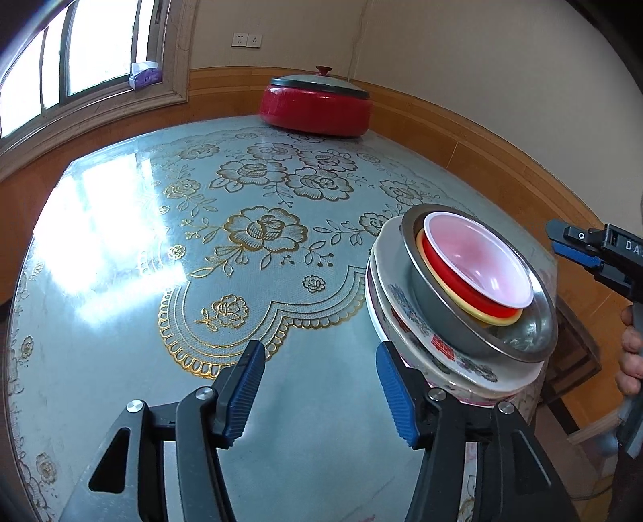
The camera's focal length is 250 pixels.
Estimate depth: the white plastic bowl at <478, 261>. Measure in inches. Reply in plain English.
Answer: 8.2in, roughly.
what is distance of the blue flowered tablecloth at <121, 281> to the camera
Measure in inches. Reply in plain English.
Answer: Depth: 7.3in.
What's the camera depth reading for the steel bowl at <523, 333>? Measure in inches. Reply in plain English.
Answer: Maybe 6.4in.
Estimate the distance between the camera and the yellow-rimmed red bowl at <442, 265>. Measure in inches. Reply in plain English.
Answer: About 6.1in.
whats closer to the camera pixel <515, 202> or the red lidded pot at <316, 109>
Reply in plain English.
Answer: Closer: the red lidded pot at <316, 109>
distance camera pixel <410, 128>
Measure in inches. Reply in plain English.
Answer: The camera is 48.2in from pixel <410, 128>.
